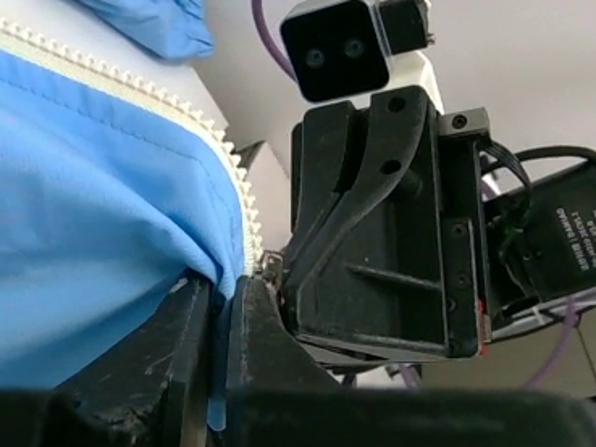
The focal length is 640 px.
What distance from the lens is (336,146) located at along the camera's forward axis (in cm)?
24.3

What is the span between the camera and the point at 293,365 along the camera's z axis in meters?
0.090

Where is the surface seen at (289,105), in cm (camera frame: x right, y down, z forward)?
(-1.0, -12.8, 68.8)

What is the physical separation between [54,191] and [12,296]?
0.025m

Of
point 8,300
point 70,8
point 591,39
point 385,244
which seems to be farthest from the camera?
point 591,39

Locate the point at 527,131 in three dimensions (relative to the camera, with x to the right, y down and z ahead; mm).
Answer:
(229, -92, 653)

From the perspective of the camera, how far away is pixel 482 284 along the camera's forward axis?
237mm

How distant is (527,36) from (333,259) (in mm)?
502

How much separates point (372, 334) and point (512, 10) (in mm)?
497

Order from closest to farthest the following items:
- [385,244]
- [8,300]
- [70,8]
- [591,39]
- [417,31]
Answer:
[8,300], [385,244], [417,31], [70,8], [591,39]

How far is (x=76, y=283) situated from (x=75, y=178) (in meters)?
0.023

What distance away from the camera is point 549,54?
611 mm

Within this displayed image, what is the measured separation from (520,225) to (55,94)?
8.71 inches

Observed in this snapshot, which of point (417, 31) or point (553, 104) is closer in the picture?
point (417, 31)

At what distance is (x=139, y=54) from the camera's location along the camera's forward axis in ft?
1.800

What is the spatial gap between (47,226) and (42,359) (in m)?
0.029

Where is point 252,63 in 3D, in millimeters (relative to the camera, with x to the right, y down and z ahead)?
(-49, -170, 671)

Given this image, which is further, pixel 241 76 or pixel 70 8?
pixel 241 76

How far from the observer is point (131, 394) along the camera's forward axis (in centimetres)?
7.7

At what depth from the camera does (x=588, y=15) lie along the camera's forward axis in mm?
588

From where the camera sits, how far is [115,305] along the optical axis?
132mm

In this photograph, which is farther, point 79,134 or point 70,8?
point 70,8

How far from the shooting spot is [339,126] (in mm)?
250
